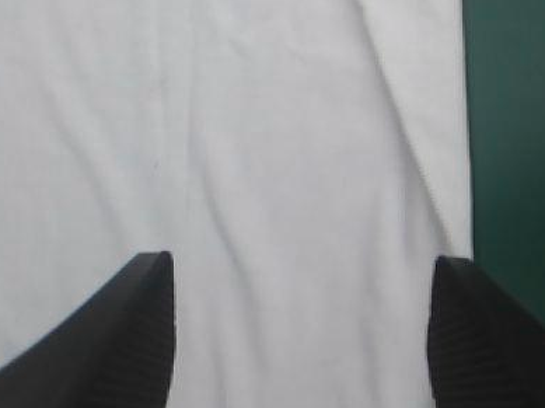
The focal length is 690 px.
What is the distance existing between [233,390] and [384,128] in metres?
0.12

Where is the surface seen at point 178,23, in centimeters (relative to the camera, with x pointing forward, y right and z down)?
(29.7, -4.1, -7.9)

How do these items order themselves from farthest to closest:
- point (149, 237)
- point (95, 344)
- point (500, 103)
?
point (149, 237) → point (500, 103) → point (95, 344)

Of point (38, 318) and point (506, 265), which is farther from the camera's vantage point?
point (38, 318)

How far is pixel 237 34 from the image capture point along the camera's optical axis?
28.7 centimetres

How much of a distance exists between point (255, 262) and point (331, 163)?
5.2 cm

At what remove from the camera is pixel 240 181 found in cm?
28.9

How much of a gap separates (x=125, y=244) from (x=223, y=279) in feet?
0.16

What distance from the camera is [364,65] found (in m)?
0.27

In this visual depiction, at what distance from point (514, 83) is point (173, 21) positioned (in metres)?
0.15

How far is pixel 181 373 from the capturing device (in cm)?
30.3

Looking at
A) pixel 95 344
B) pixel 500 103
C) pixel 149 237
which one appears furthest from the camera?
pixel 149 237

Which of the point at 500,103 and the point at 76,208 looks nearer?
the point at 500,103

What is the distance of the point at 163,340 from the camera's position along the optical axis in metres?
0.12

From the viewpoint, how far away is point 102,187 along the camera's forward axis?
0.32m

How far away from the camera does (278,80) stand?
11.04 inches

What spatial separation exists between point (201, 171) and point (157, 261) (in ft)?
0.60

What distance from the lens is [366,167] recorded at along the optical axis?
26.8 centimetres

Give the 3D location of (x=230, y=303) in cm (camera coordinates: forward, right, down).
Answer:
(29.3, -1.7, 4.1)

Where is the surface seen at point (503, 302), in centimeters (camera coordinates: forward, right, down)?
(10.2, 3.4, 1.4)

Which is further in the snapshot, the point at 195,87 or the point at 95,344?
the point at 195,87

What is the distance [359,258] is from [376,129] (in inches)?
1.98

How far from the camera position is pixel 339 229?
27.3cm
